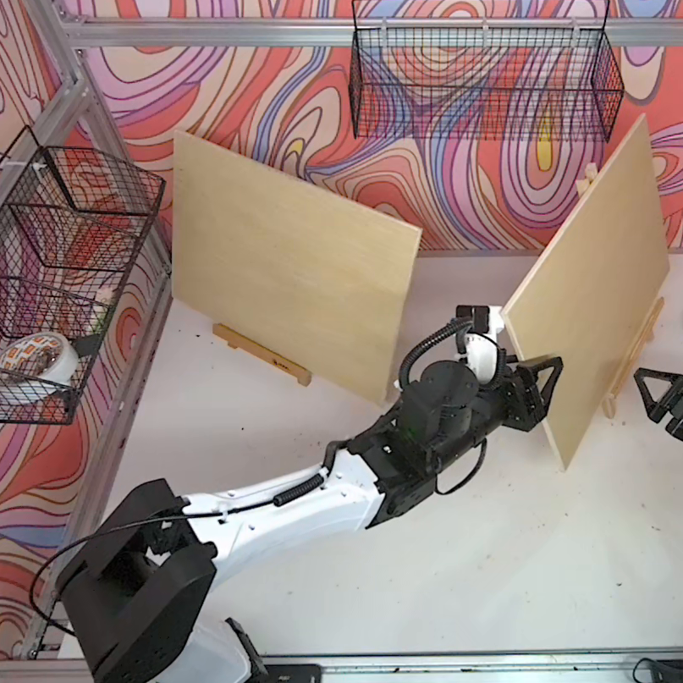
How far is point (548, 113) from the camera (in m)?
1.035
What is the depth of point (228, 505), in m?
0.484
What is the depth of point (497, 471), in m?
0.935
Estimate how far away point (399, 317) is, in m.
0.872
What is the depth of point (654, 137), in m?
1.080
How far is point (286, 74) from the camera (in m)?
0.983
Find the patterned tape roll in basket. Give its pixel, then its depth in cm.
(54, 358), 72.7 cm
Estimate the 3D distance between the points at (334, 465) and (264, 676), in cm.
27.8
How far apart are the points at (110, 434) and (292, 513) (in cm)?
67.0
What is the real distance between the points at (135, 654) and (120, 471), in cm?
58.9
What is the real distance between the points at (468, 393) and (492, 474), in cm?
38.3
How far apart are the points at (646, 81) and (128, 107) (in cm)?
83.8
